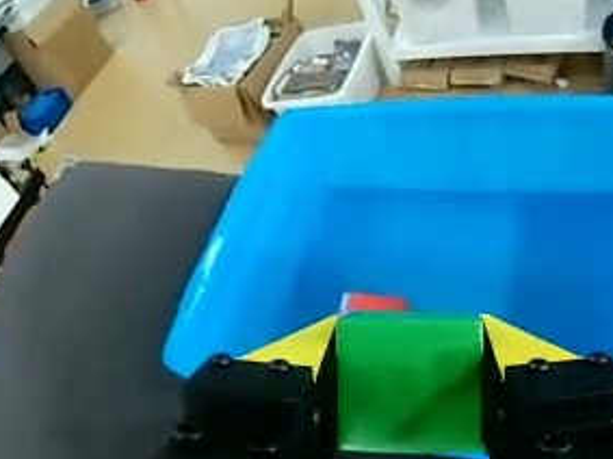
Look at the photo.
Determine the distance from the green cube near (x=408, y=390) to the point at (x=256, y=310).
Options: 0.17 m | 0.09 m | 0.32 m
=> 0.17 m
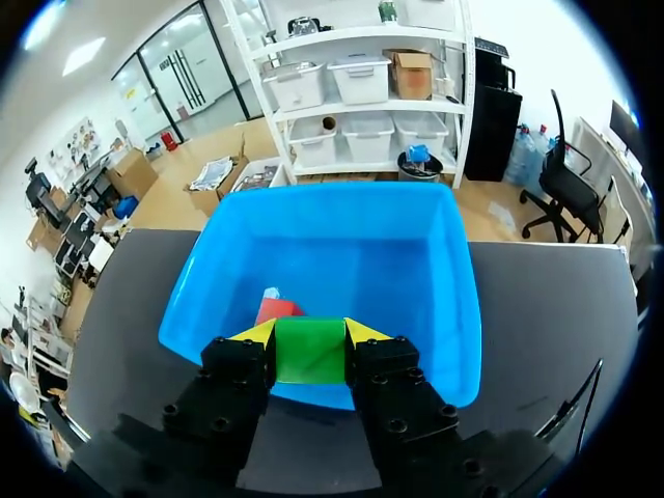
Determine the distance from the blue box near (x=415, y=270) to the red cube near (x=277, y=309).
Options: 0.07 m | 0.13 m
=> 0.13 m
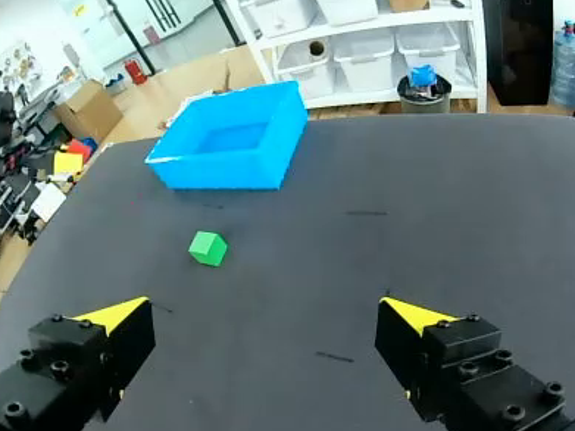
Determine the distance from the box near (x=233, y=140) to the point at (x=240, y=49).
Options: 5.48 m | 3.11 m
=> 3.11 m
